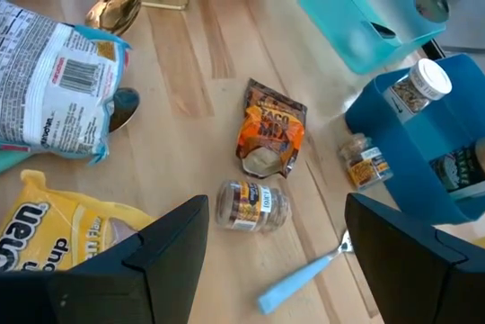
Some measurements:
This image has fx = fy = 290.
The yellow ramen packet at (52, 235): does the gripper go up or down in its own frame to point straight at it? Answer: down
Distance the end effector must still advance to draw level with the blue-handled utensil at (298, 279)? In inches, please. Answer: 4.3 inches
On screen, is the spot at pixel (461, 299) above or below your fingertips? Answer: below
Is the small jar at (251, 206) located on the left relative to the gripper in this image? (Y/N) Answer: Y
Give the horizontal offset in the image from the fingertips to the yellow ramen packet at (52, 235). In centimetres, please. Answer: 13.3 centimetres to the left
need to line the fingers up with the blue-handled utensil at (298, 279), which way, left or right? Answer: right
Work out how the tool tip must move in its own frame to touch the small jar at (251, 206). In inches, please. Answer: 0.6 inches to the left, 2.5 inches down, 4.4 inches forward
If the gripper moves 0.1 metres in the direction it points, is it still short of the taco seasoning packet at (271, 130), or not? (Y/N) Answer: Y
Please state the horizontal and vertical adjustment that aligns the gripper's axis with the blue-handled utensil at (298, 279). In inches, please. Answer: 1.0 inches to the right, 5.3 inches down
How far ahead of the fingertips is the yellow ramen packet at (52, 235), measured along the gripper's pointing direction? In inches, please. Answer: 2.0 inches
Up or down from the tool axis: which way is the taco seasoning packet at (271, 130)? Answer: down
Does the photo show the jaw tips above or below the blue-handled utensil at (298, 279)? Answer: above
